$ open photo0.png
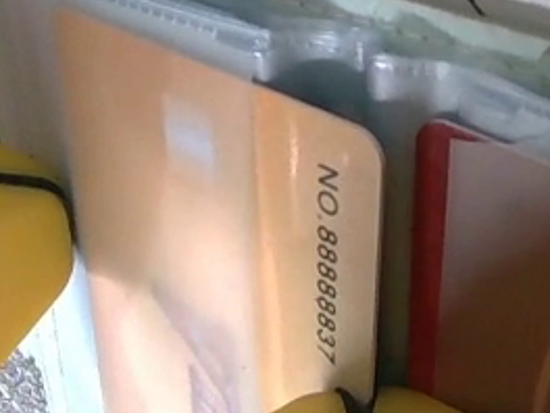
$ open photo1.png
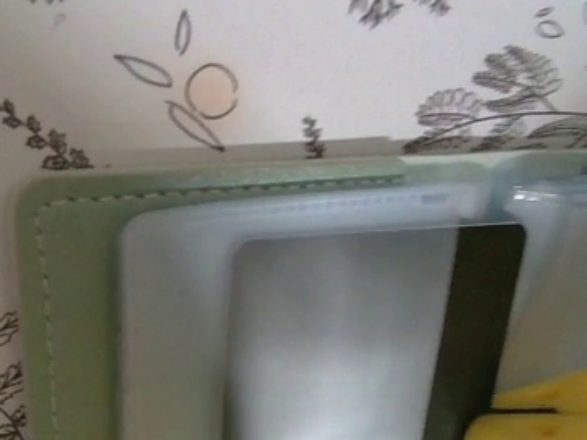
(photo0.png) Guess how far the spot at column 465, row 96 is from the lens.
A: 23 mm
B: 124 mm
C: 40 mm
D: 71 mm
D
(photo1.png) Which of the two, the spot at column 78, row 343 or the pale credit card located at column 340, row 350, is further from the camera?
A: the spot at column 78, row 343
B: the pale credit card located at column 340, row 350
B
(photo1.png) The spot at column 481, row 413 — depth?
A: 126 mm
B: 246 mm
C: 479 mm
A
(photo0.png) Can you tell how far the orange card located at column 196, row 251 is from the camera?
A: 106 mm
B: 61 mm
A
